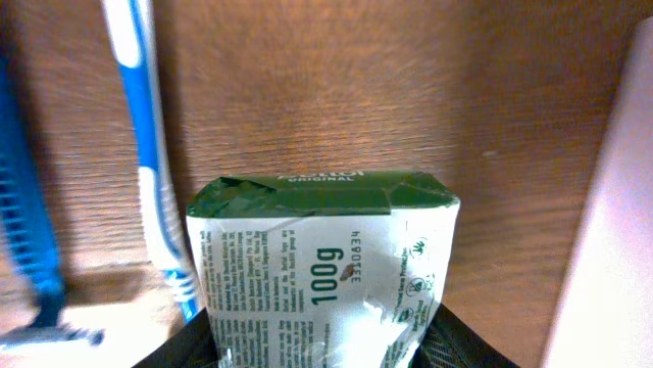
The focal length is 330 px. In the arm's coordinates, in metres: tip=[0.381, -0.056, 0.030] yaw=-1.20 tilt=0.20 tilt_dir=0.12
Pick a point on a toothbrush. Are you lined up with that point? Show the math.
Toothbrush: at (164, 257)
Going straight down, the gripper lands at: (320, 246)
Offset right in the picture ≈ -0.055 m
Offset up in the picture ≈ 0.003 m
Picture right, in the arm's axes = (cos(yaw), sin(yaw)) = (cos(-1.20), sin(-1.20)) = (0.362, -0.932)
Picture up, in the arm's axes = (-sin(yaw), cos(yaw)) = (0.932, 0.362)
Move = offset right × picture right + offset up × picture up = -0.055 × (0.362, -0.932) + 0.003 × (0.932, 0.362) = (-0.017, 0.052) m
Target = tip + move = (0.381, -0.056) + (-0.017, 0.052) = (0.364, -0.004) m
Length of the move = √((-0.017)² + 0.052²) = 0.055 m
Lined up (within 0.02 m)? 0.055 ≥ 0.02, so no
